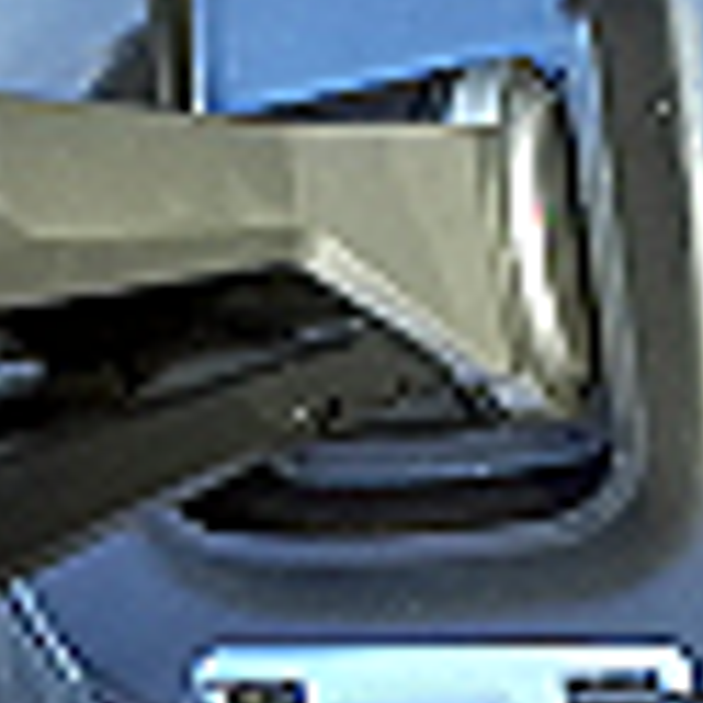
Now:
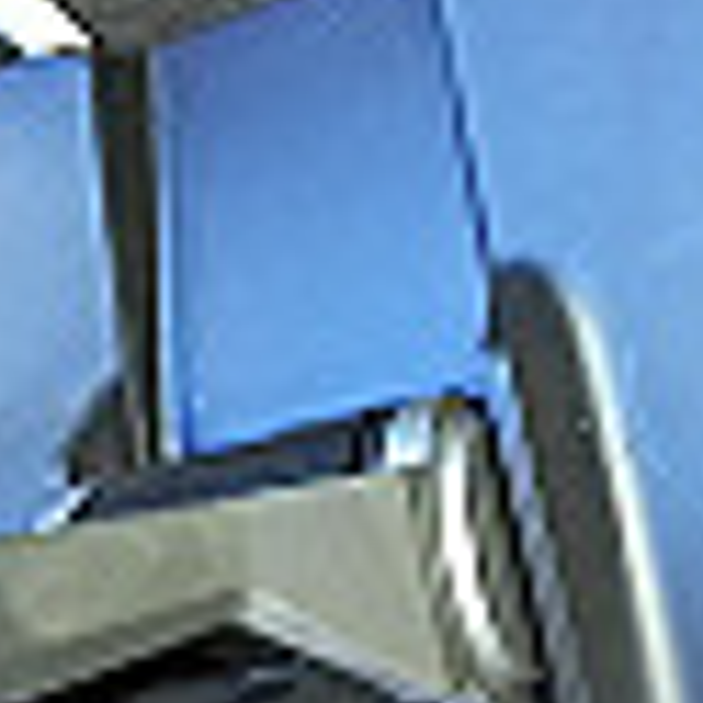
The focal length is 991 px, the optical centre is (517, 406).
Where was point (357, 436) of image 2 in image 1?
[418, 95]
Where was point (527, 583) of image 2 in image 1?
[586, 266]
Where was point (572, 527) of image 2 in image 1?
[642, 217]
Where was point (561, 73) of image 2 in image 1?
out of view
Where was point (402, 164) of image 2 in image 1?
out of view
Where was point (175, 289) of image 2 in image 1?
out of view
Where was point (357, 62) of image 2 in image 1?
out of view
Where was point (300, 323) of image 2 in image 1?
out of view
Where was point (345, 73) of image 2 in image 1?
out of view
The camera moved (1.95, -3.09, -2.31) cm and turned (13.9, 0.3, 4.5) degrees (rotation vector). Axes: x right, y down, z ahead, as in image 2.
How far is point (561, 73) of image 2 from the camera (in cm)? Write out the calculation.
Same point in image 1: out of view, so can't triangulate
Estimated depth ≈ 43.6 cm
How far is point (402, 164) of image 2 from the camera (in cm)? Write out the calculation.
Same point in image 1: out of view, so can't triangulate
Estimated depth ≈ 48.6 cm
